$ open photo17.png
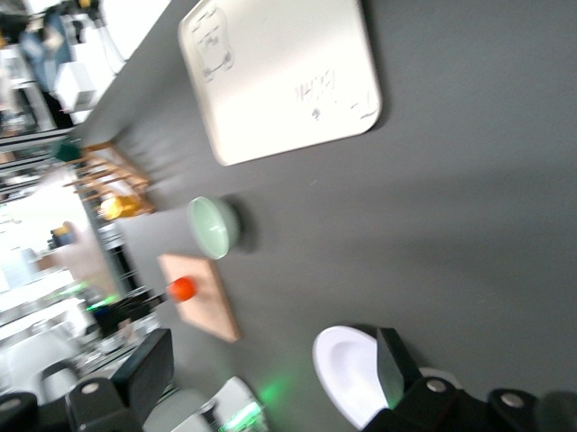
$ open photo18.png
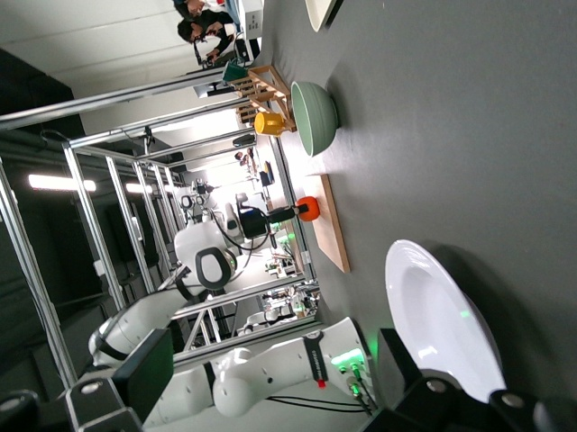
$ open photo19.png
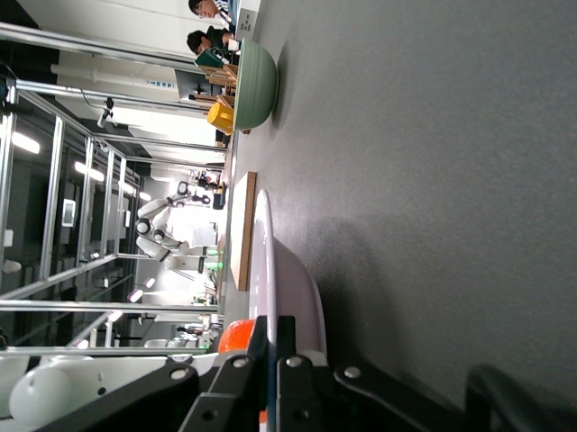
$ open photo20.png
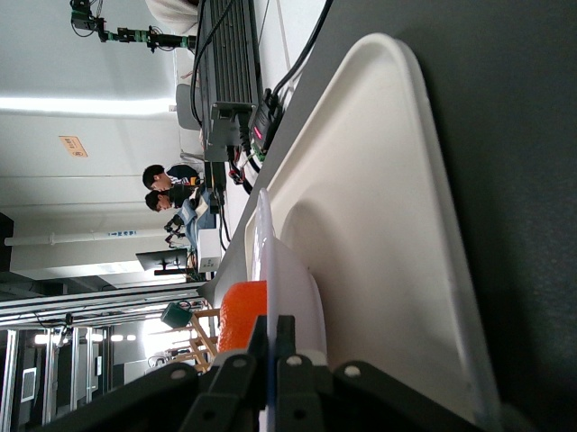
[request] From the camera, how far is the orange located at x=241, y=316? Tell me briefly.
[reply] Estimated at 21.2 cm.
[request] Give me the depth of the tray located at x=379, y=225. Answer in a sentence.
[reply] It's about 15.6 cm away.
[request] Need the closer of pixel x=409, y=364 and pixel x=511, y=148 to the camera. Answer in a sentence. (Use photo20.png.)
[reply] It's pixel x=511, y=148.
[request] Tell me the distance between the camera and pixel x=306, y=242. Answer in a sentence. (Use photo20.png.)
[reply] The depth is 25.1 cm.
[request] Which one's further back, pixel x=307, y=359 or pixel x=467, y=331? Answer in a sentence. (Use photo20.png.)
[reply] It would be pixel x=307, y=359.
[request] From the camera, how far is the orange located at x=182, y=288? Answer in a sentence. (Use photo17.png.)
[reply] The camera is 99.3 cm from the orange located at x=182, y=288.
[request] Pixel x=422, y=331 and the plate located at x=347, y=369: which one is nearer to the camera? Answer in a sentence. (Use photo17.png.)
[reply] Pixel x=422, y=331 is nearer the lens.
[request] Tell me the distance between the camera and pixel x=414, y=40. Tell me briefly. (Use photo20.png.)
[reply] Roughly 13.1 cm from the viewpoint.
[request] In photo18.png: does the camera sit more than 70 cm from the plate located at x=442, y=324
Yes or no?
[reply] no
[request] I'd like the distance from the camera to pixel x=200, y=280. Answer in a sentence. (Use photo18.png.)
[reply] The depth is 71.6 cm.
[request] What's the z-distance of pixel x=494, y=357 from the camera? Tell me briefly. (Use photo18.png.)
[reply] 23.9 cm or so.
